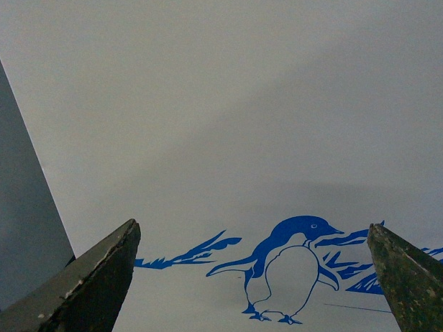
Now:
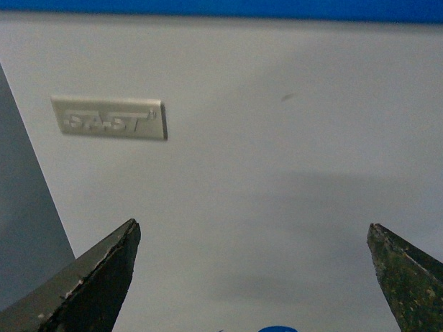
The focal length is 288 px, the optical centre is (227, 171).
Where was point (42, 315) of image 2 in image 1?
on the gripper
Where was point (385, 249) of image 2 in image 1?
on the gripper
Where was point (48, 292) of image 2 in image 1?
on the gripper
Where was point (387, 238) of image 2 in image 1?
on the gripper
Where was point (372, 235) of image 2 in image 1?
on the gripper
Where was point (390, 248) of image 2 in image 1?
on the gripper
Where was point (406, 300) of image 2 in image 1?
on the gripper
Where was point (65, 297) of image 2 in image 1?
on the gripper
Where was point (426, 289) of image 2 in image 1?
on the gripper
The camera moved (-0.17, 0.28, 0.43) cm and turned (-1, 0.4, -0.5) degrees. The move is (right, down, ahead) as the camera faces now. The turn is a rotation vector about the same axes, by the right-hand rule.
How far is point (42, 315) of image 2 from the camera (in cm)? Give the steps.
In image 1: it moves with the camera, so can't triangulate
Depth: about 5.9 cm
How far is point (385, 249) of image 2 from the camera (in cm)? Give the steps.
In image 1: it moves with the camera, so can't triangulate
Depth: about 9.1 cm
